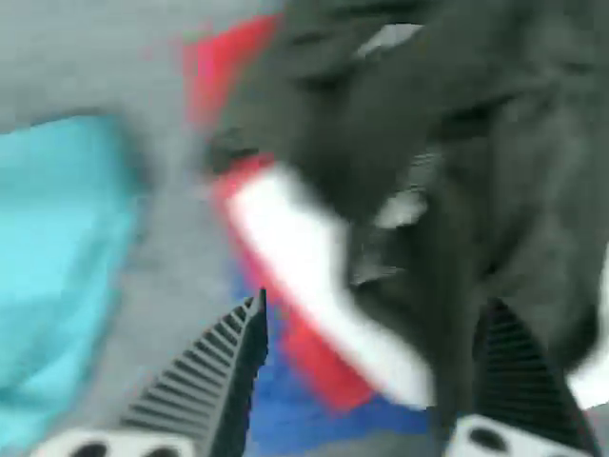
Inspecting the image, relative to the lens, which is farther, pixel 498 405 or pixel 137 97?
pixel 137 97

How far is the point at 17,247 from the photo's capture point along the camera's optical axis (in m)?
0.220

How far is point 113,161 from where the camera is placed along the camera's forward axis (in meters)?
0.215

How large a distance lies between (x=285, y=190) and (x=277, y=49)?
65mm

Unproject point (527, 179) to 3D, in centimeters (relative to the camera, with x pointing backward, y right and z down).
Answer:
(-20.4, 10.9, -2.2)

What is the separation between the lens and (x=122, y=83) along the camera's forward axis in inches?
8.45

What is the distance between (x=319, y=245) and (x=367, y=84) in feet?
0.261

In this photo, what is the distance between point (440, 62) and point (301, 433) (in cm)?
20.8

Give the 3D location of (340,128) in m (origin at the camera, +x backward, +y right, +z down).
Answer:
(-0.204, 0.021, -0.047)

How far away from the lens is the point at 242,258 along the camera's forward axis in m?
0.226

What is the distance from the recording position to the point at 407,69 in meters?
0.197

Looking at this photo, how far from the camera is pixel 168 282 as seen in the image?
9.08 inches

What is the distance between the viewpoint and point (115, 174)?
0.216 m

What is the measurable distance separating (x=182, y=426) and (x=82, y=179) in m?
0.172

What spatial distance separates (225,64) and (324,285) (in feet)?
0.389

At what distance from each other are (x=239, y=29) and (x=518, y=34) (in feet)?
0.422

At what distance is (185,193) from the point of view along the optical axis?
22.5 centimetres

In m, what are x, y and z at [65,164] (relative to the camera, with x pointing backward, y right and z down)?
(-0.214, -0.113, -0.031)

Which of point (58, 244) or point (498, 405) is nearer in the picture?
point (498, 405)

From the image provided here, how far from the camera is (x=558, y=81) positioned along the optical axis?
0.665 feet

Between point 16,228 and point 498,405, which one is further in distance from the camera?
point 16,228
